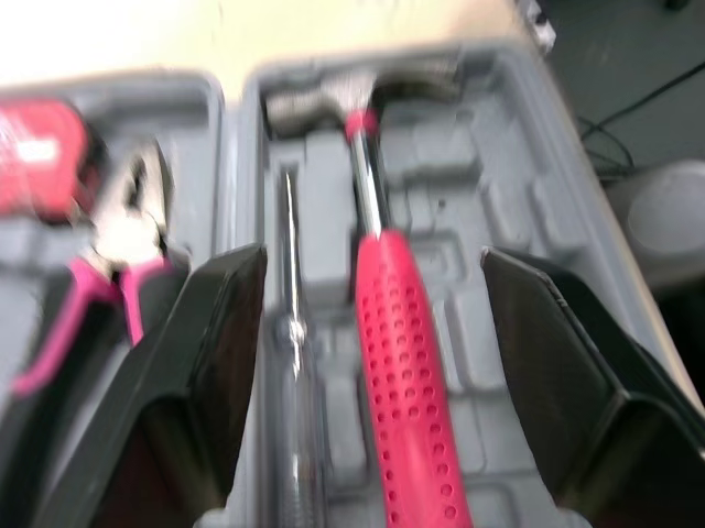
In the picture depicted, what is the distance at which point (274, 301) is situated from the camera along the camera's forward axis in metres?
0.127

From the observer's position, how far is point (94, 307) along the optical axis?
124mm

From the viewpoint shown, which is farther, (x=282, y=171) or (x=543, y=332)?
(x=282, y=171)

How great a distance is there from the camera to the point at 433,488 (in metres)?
0.099

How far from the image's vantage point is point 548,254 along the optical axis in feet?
0.446

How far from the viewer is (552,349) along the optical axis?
0.065 m

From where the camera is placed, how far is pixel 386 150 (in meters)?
0.159

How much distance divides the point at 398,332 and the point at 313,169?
6.5cm

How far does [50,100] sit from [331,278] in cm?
12.8

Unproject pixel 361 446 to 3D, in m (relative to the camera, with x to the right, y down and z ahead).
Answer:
(0.002, 0.050, 0.117)

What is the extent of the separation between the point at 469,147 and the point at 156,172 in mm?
111

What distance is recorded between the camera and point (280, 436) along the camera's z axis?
0.119 meters

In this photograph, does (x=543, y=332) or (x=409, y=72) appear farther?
(x=409, y=72)

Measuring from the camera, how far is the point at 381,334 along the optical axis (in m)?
0.117

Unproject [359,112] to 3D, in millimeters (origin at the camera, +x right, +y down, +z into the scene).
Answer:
(2, -54, 154)

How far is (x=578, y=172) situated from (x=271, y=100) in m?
0.110

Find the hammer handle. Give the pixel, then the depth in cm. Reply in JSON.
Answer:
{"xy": [401, 362], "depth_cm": 11.2}

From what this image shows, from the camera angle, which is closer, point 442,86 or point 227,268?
point 227,268
